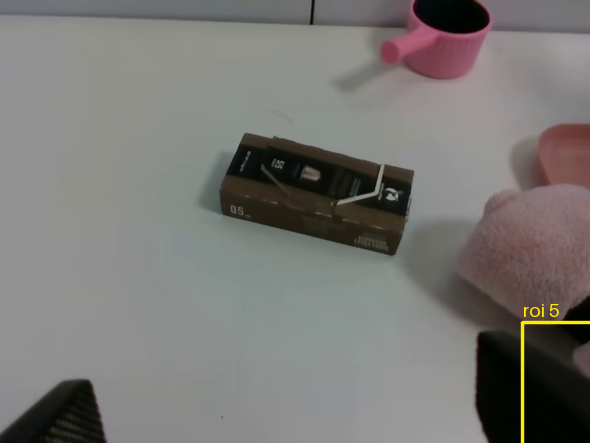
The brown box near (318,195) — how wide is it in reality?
7.9 centimetres

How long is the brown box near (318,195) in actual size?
16.1 centimetres

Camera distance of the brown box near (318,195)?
38.8 centimetres

